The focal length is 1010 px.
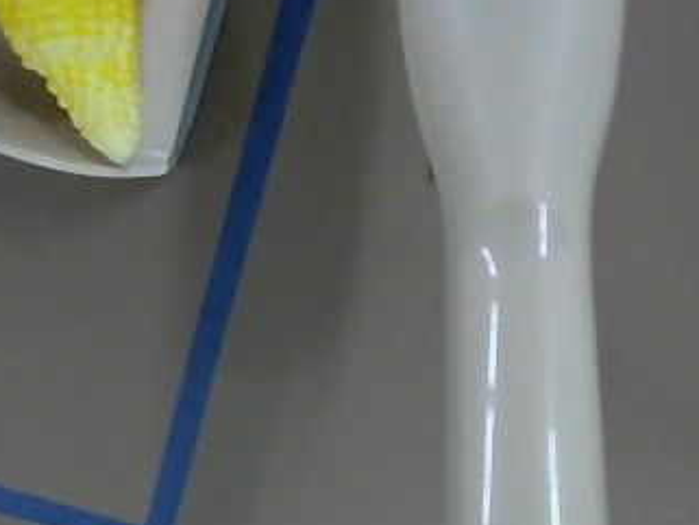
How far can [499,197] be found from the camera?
152 millimetres

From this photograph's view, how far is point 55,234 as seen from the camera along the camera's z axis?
0.34 meters

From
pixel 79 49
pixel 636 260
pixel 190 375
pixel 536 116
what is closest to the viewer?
pixel 536 116

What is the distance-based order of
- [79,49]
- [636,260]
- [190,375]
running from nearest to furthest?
[79,49], [636,260], [190,375]

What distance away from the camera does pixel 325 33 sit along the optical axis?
32.1 cm

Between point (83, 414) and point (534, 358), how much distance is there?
0.24m

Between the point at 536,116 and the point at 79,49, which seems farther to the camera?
the point at 79,49

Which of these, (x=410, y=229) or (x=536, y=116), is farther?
(x=410, y=229)

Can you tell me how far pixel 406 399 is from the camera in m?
0.34

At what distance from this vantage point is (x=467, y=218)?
15.3 cm

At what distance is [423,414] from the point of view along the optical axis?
33.7cm

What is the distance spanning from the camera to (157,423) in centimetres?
34.8

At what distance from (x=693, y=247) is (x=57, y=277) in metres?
0.21

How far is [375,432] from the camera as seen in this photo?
1.114ft

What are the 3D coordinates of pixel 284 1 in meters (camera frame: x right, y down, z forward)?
(-0.020, -0.081, 0.322)

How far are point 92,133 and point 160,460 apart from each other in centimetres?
11.5

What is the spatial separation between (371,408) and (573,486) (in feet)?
0.66

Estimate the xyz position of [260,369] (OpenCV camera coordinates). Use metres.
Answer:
(-0.030, 0.036, 0.341)

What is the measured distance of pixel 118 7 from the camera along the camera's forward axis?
0.30 m

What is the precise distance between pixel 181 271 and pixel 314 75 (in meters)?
0.08

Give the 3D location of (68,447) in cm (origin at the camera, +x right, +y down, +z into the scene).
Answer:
(-9.6, 6.4, 35.3)

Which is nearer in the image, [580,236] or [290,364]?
[580,236]

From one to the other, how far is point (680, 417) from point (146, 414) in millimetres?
180
